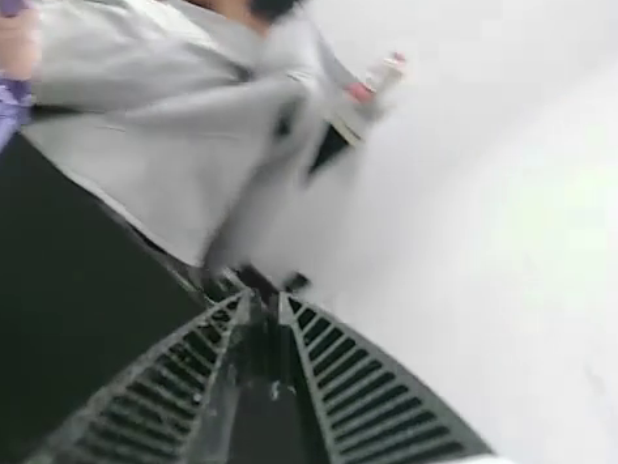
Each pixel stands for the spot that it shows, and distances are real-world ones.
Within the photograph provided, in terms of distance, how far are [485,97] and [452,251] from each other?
0.571 m

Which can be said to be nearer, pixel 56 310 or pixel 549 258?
pixel 56 310

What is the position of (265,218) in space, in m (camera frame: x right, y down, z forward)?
(-0.066, -0.020, 0.900)

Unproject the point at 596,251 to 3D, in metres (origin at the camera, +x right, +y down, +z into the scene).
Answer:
(0.426, 0.029, 0.889)

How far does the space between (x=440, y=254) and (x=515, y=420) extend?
48.0cm

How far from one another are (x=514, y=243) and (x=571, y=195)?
0.128 metres

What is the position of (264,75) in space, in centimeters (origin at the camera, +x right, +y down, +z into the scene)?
(-6.1, -21.5, 80.4)

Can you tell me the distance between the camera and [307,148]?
2.750ft

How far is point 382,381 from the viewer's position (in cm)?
10.5

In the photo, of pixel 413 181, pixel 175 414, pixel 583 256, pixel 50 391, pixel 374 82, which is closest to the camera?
pixel 175 414

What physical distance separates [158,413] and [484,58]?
5.844 ft

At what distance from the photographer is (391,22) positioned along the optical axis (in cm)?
203.5

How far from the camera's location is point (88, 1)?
0.697 m

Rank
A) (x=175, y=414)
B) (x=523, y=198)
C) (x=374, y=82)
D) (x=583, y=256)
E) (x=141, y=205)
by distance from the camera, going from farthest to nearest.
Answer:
(x=374, y=82)
(x=523, y=198)
(x=583, y=256)
(x=141, y=205)
(x=175, y=414)

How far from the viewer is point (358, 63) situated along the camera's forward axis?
2.082 m

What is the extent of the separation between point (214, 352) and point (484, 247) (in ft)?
3.491

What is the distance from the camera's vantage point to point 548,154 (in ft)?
3.905

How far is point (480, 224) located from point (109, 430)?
1160mm

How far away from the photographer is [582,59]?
4.438 feet

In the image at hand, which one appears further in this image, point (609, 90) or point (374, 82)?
point (374, 82)

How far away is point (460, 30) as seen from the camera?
197.8 cm

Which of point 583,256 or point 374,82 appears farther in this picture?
point 374,82

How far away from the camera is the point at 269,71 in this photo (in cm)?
80.4
